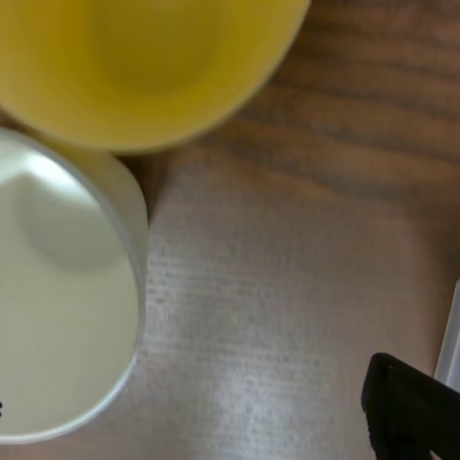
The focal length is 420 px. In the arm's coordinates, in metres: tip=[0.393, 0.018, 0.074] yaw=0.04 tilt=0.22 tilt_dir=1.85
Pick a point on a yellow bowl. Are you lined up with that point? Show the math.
Yellow bowl: pixel (119, 72)
Going straight down, the gripper lands at: (180, 260)
Offset right in the image ≈ -0.025 m
Offset up in the image ≈ 0.076 m
Image right, in the arm's axes = (cos(yaw), sin(yaw)) = (cos(0.04), sin(0.04)) = (0.999, 0.040)
Image up, in the arm's axes = (-sin(yaw), cos(yaw)) = (-0.040, 0.999)
Move = offset right * image right + offset up * image up = -0.025 * (0.999, 0.040) + 0.076 * (-0.040, 0.999) = (-0.028, 0.075) m
New position = tip + move = (0.393, 0.018) + (-0.028, 0.075) = (0.365, 0.093) m
Distance to move = sqrt((-0.028)^2 + 0.075^2) = 0.080 m
Lined up (within 0.02 m)? 0.080 >= 0.02, so no
